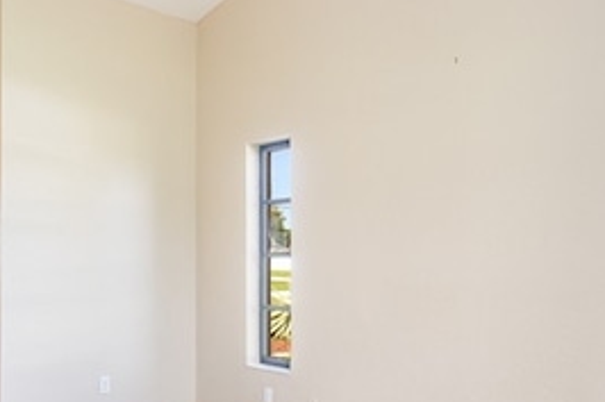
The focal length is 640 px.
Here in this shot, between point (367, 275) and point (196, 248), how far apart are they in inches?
74.4

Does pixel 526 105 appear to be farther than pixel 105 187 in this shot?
No

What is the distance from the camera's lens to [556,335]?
122 inches

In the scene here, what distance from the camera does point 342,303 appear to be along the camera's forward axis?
423cm

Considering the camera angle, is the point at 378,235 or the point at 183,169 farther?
the point at 183,169

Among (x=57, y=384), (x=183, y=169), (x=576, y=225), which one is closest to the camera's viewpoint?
(x=576, y=225)

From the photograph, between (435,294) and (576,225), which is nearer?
(576,225)

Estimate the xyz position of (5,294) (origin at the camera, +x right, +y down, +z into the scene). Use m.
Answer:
(-1.98, 0.65, 4.39)

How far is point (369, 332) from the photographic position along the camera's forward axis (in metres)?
4.04

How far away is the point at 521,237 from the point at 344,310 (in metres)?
1.38

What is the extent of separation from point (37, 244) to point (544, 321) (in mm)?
3385

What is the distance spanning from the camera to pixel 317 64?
14.9 feet

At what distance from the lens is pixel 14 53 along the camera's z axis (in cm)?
458

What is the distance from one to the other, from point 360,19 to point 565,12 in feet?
4.62

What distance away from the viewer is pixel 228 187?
520 cm

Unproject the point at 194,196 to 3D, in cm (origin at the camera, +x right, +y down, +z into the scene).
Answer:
(-89, -1, 549)

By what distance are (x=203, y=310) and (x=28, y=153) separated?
1.78 m

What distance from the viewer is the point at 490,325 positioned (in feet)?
11.1

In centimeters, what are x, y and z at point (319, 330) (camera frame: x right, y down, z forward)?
(13, 91, 437)

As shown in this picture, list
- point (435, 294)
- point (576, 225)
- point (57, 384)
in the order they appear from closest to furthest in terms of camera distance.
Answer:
point (576, 225), point (435, 294), point (57, 384)

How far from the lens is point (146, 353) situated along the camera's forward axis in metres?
5.06

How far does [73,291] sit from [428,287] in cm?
260

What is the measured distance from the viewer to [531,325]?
10.5 ft
